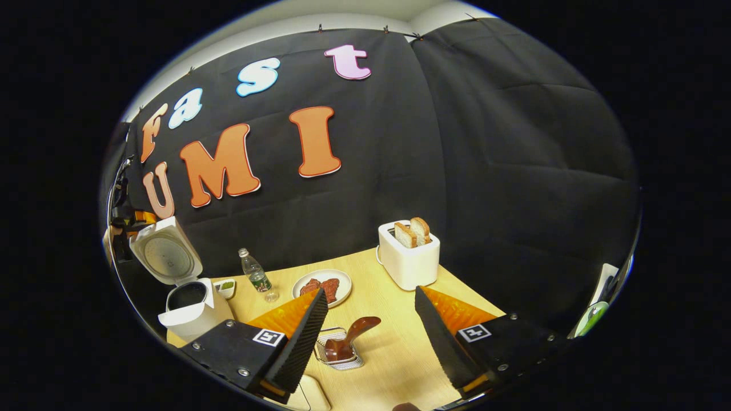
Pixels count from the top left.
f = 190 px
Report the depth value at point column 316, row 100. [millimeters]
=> 561 millimeters
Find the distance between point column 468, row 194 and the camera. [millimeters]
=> 711 millimeters
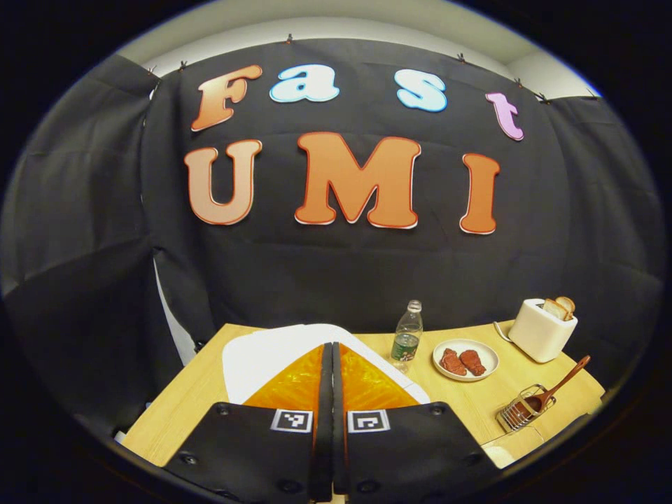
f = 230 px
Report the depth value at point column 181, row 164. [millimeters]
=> 660 millimeters
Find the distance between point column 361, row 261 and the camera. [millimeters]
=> 676 millimeters
